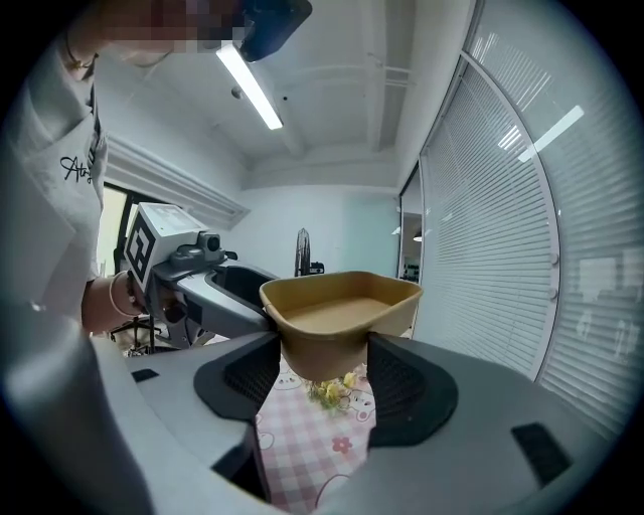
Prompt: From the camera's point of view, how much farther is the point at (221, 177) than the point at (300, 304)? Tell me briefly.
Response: Roughly 2.16 m farther from the camera.

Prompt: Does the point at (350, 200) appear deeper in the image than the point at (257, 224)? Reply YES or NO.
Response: NO

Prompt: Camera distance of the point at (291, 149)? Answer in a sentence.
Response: The depth is 2.40 m.

